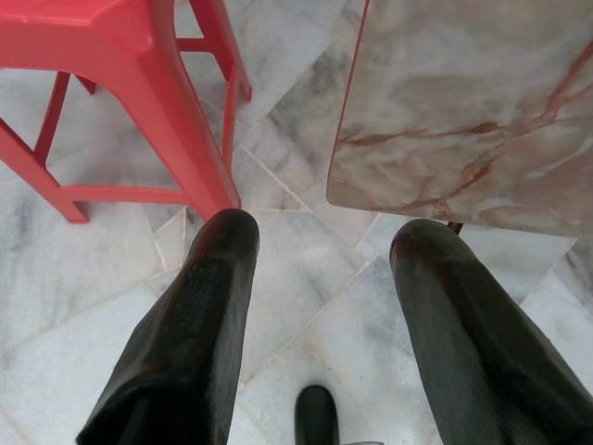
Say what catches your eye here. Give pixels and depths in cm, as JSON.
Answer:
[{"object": "floor", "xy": [306, 277], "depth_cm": 69.7}]

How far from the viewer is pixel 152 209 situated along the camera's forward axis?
736 mm

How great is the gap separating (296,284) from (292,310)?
4.7 centimetres

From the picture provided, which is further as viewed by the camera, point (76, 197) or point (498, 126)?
point (76, 197)

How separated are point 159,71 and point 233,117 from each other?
34.9 cm

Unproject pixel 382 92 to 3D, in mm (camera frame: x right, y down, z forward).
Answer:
(63, -99, 280)

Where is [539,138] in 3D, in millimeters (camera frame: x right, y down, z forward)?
(198, -71, 304)

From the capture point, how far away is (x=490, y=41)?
227mm

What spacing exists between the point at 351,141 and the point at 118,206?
1.853ft

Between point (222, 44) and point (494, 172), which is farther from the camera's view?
point (222, 44)

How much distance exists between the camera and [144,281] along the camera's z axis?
691mm

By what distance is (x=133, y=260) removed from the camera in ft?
2.306

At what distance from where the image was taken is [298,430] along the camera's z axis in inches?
23.54

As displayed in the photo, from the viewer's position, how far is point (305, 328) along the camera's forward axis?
2.188 ft

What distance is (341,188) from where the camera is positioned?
17.12 inches

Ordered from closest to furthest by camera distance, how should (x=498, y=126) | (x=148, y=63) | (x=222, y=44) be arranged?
(x=498, y=126) → (x=148, y=63) → (x=222, y=44)

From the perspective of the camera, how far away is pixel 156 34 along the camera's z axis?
34.6cm

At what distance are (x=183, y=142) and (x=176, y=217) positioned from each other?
29.9cm
